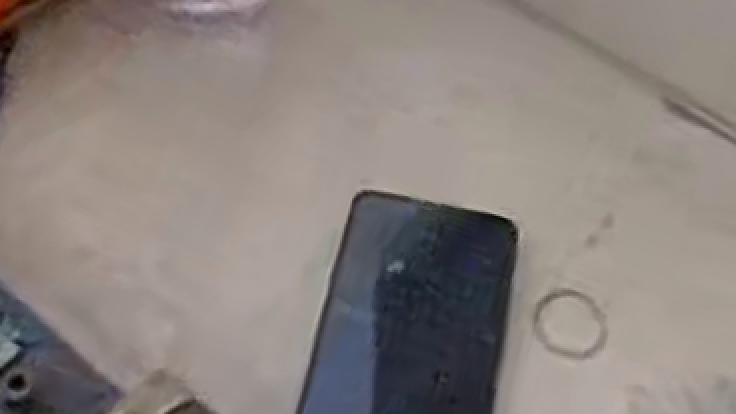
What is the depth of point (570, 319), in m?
0.529
